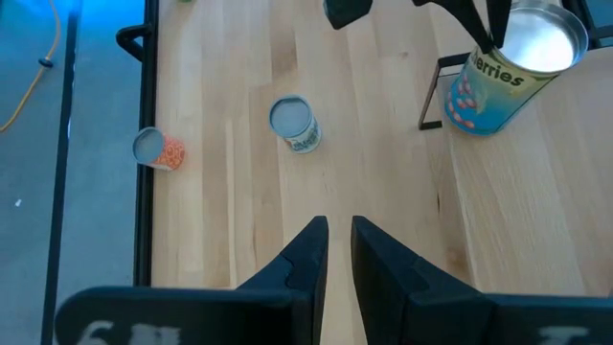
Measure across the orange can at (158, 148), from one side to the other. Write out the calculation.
True size ≈ 5.9 cm
Opposite edges: (150, 165), (166, 134)
Apparent size = √((166 - 150)² + (165 - 134)²) = 35 px
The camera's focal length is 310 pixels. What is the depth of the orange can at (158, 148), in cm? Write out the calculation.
Distance = focal length × true size / apparent size = 310 × 5.9 / 35 = 52.3 cm
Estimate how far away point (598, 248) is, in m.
0.276
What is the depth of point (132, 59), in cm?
178.1
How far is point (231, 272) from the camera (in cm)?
50.1
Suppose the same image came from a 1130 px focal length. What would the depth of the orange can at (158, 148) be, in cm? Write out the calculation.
Distance = focal length × true size / apparent size = 1130 × 5.9 / 35 = 190.5 cm
